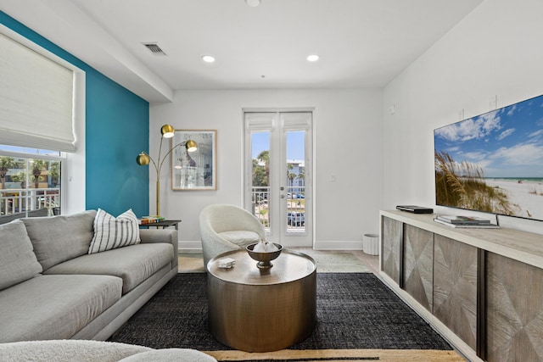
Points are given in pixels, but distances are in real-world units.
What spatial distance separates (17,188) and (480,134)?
12.8 ft

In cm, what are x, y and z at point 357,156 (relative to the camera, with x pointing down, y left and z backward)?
(-39, -137, -423)

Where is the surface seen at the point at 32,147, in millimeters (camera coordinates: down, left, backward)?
(-303, 2130, -2367)

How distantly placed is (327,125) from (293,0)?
2.26 meters

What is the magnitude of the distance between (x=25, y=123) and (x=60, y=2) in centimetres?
103

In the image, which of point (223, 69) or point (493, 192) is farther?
point (223, 69)

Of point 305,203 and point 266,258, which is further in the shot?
point 305,203

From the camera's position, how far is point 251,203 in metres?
4.48

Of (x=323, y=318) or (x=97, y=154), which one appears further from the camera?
(x=97, y=154)

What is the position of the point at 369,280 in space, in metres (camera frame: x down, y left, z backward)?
(1.10, -1.08, -2.93)

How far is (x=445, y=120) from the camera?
8.66 feet

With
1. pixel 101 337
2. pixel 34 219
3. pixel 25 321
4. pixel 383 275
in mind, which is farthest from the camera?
pixel 383 275

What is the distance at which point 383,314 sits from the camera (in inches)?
85.9

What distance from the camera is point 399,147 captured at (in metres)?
3.66

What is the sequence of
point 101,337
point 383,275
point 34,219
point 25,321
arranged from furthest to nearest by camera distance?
point 383,275 > point 34,219 > point 101,337 > point 25,321

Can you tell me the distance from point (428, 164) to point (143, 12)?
126 inches

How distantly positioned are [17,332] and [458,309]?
96.8 inches

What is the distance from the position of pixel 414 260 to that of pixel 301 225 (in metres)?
2.27

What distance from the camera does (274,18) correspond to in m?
2.41

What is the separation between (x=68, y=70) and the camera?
2711 mm

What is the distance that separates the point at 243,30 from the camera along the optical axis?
8.54 ft

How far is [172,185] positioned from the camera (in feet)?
14.0

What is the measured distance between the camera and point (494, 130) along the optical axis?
6.34 ft
